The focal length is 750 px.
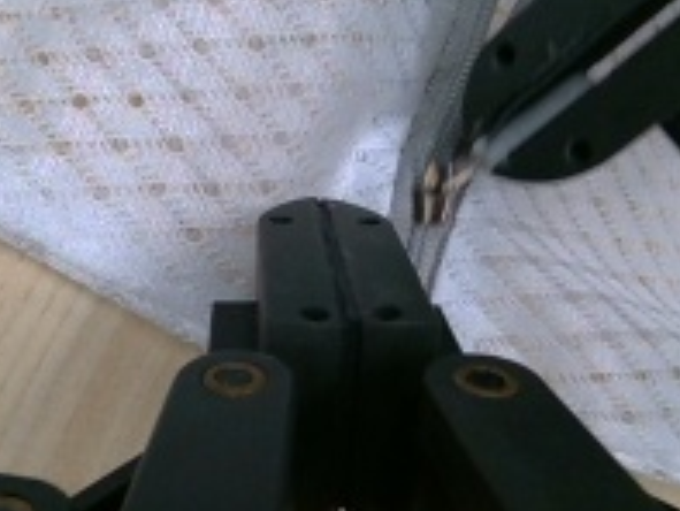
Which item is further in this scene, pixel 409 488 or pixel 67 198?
pixel 67 198

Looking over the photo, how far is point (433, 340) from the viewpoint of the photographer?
2.78 inches

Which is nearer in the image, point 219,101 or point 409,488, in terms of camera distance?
point 409,488

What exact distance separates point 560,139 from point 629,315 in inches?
1.67

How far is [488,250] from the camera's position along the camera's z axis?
4.78 inches

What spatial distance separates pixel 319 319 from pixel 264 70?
5.3 cm

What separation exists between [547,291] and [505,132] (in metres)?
0.032

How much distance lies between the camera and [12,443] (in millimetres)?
96

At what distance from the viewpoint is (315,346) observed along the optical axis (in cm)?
6.8

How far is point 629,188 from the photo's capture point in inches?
5.17

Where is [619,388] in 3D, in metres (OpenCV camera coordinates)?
(0.046, 0.022, 0.130)

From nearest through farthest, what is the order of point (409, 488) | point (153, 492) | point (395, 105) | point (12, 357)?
1. point (153, 492)
2. point (409, 488)
3. point (12, 357)
4. point (395, 105)

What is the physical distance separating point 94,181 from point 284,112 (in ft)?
0.097

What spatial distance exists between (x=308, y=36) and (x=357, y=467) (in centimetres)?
6.7

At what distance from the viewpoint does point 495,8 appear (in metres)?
0.121

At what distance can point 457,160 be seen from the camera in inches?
4.42

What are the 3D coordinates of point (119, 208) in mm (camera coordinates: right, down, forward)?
(-31, -6, 102)

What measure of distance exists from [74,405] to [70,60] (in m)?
0.048

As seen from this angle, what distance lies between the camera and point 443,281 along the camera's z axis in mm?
117

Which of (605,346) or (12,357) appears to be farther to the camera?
(605,346)

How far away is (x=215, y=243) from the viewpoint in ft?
0.349

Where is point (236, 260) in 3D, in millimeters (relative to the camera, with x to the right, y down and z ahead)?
(-15, 1, 108)

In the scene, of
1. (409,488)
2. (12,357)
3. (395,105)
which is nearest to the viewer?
(409,488)
